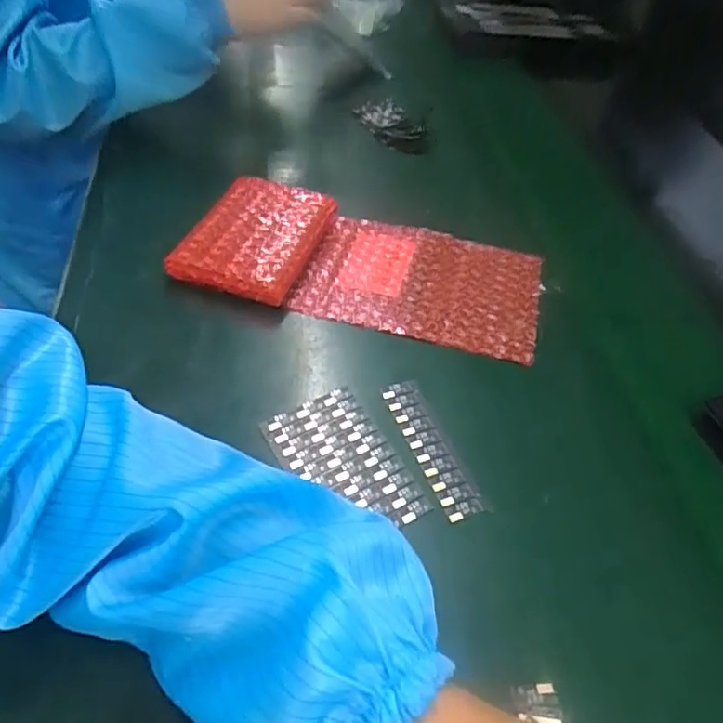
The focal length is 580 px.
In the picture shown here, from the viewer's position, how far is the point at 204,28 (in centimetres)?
52.8

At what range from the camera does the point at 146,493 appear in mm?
228

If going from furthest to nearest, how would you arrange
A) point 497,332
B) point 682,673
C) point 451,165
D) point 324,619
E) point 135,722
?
point 451,165 > point 497,332 > point 682,673 > point 135,722 > point 324,619

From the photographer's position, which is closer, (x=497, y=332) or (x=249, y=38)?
(x=497, y=332)

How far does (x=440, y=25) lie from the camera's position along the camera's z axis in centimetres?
74.5

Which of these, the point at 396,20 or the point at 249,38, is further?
the point at 396,20

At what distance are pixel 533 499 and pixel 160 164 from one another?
0.53 metres

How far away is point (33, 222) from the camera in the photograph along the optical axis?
0.66 m

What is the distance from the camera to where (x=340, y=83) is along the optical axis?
69.9cm

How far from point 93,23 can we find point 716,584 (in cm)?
61.0

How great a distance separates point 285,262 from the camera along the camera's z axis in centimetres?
42.7

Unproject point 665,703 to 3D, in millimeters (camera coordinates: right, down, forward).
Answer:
(146, 164, 284)

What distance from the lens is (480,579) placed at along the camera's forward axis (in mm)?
307

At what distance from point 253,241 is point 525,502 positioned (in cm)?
27.1

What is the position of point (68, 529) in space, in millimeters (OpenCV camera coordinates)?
(-125, 72, 248)

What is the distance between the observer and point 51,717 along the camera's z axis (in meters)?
0.26

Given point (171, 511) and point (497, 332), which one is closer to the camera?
point (171, 511)

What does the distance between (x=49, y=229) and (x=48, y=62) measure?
235mm

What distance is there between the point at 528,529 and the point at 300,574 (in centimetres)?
16.6

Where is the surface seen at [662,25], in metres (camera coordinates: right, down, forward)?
(0.591, -0.661, 1.116)

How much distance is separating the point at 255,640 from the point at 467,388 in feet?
0.73

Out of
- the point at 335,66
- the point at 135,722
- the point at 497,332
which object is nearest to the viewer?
the point at 135,722

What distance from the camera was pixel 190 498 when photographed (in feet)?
0.74
